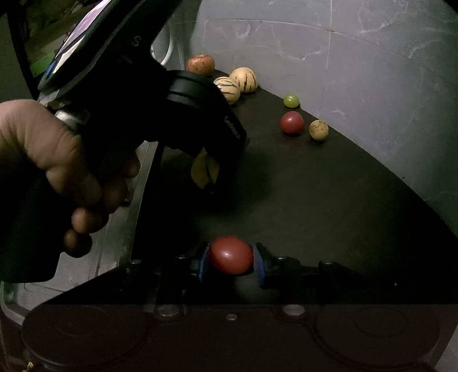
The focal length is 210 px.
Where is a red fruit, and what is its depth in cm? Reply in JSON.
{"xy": [231, 255], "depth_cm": 14.8}
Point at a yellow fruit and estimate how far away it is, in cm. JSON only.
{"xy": [244, 76], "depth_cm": 33.5}
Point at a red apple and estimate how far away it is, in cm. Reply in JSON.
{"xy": [199, 63], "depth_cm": 40.6}
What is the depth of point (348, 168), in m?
0.229
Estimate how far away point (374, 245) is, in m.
0.165
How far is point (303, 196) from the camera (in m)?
0.207
